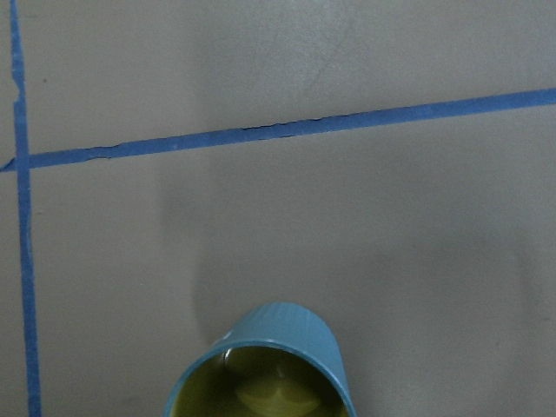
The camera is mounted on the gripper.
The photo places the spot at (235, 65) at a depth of 27.5 cm.
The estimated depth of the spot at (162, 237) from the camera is 27.4 cm.
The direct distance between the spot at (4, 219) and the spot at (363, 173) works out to 25.4 cm.
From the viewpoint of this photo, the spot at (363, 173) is 26.3 cm away.
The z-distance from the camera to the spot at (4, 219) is 28.6 cm.
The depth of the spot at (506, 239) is 25.2 cm.
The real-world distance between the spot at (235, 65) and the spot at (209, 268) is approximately 13.9 cm.
